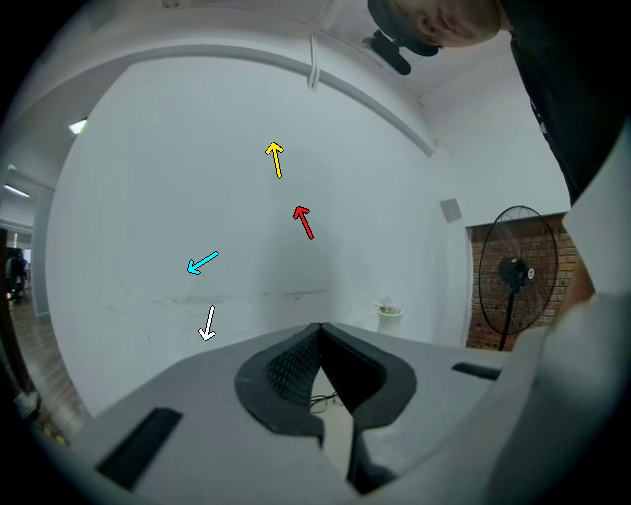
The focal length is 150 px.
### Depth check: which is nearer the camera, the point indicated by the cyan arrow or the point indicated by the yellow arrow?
the point indicated by the cyan arrow

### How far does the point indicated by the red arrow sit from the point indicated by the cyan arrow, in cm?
35.5 cm

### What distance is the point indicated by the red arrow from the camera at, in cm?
45.9 cm

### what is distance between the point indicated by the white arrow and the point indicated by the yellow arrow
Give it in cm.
62.7 cm

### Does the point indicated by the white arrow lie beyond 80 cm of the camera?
nope

